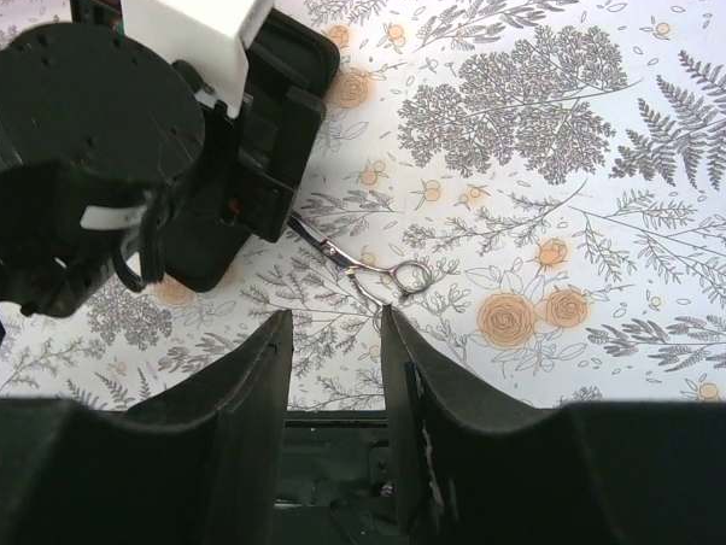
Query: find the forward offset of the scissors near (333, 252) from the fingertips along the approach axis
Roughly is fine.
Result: Still 6 inches.
